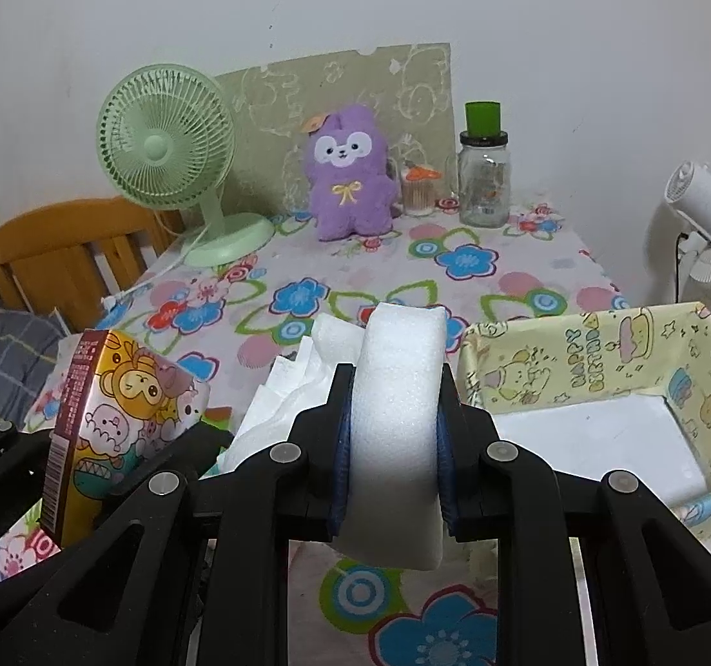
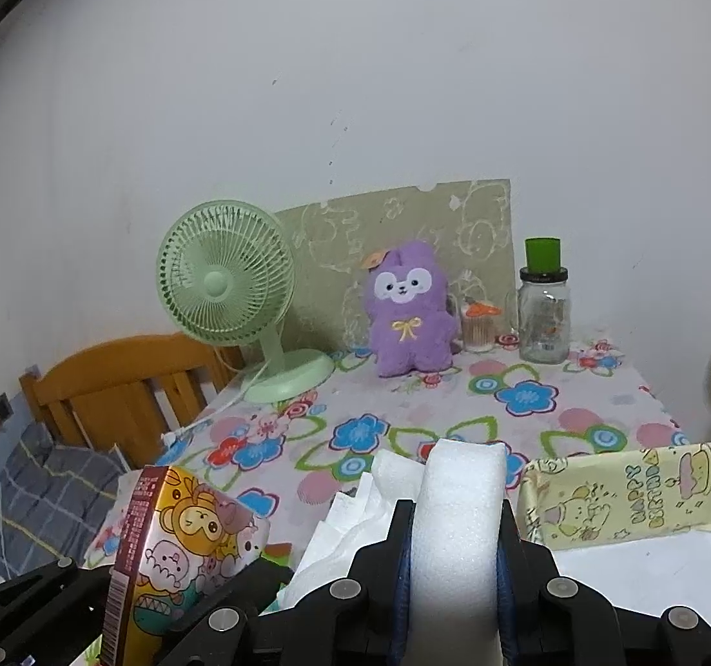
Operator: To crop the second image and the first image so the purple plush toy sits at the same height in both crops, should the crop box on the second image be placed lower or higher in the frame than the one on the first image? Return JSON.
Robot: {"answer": "lower"}
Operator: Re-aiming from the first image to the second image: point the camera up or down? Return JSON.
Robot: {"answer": "up"}
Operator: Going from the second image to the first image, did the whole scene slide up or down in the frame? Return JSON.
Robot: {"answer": "up"}
